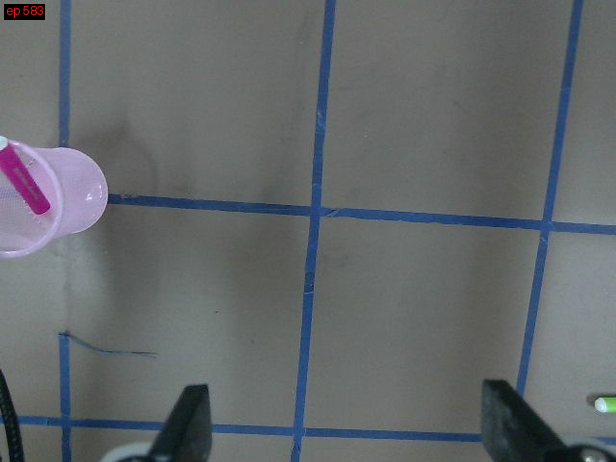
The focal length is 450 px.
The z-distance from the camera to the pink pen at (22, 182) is 0.355 m.
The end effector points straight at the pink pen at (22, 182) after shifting 0.241 m to the left and 0.074 m up.
